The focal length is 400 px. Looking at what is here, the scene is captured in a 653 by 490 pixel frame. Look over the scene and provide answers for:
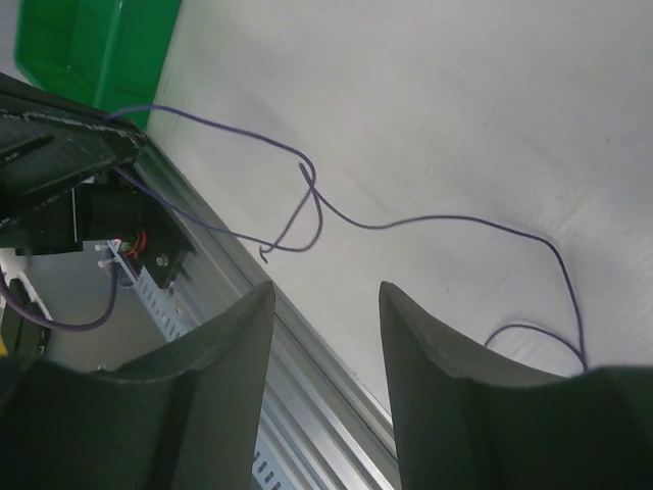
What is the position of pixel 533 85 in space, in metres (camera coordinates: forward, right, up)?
(0.226, 0.118, 0.095)

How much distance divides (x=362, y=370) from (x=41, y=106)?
254mm

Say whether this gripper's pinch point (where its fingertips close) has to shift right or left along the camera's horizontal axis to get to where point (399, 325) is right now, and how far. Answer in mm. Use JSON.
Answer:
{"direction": "right", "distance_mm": 20}

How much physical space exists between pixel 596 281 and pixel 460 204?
86mm

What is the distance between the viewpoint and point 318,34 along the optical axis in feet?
1.014

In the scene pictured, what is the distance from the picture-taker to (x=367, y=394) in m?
0.305

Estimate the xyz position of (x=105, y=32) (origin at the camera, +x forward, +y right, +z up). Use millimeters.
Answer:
(492, -278, 273)

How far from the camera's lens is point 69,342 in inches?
23.86

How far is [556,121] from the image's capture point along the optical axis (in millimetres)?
221

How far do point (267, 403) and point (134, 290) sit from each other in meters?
0.238

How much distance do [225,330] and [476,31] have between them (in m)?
0.241

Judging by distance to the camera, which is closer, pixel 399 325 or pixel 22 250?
pixel 399 325

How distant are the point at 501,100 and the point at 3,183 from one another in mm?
263

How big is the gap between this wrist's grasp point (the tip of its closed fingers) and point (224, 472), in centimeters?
7.8

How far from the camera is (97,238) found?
413 mm

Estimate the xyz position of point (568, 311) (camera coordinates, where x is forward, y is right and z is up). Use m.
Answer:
(0.223, 0.136, -0.035)

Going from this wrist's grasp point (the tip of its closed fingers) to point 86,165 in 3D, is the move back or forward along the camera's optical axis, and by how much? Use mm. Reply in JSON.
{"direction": "forward", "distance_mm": 33}

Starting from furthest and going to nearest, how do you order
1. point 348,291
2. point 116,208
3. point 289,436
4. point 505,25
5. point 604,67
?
1. point 116,208
2. point 289,436
3. point 348,291
4. point 505,25
5. point 604,67

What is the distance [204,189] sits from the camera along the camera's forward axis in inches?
15.74

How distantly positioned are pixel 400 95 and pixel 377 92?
0.062 ft

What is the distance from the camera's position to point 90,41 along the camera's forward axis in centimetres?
51.6

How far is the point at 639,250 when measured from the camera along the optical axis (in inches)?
8.01

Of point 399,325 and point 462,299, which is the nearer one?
point 399,325

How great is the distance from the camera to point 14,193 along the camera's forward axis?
7.11 inches

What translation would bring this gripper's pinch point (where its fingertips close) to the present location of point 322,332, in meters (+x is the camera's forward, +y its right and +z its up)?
(0.176, -0.003, -0.049)

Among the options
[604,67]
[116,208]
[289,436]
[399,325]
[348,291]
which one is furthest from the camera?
[116,208]

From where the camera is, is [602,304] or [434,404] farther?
[602,304]
